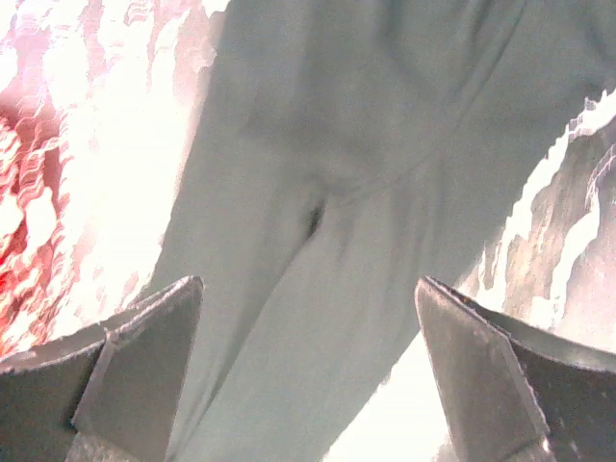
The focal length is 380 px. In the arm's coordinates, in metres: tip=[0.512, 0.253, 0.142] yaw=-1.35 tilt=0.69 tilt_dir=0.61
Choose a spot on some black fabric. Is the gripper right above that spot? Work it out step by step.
Black fabric: at (400, 119)
Going straight down, the gripper lands at: (365, 219)
Gap right in the image ≈ 0.023 m
Gap up in the image ≈ 0.069 m
Image right, in the arm's axes = (cos(yaw), sin(yaw)) = (cos(-1.35), sin(-1.35)) = (0.219, -0.976)
Image up, in the arm's axes = (-sin(yaw), cos(yaw)) = (0.976, 0.219)
Move = gap right × image right + gap up × image up = 0.023 × (0.219, -0.976) + 0.069 × (0.976, 0.219) = (0.072, -0.007) m
Target = tip + move = (0.512, 0.253) + (0.072, -0.007) = (0.584, 0.246) m
Length of the move = √(0.072² + (-0.007)²) = 0.072 m
Lined up (within 0.02 m)? 0.072 ≥ 0.02, so no
